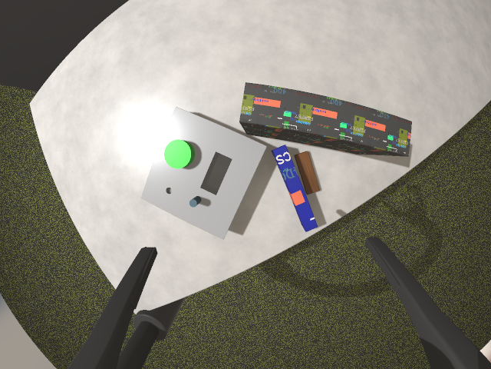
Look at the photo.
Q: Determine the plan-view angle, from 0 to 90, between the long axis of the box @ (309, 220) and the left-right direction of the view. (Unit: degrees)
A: 66
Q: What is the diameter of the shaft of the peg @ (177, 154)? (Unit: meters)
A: 0.04
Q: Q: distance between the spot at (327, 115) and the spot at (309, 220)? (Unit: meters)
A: 0.18
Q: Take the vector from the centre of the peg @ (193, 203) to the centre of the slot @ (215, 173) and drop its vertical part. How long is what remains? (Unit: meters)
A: 0.05
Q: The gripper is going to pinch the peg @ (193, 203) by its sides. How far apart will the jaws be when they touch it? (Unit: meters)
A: 0.01
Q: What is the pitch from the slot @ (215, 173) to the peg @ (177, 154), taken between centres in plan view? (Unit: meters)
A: 0.06
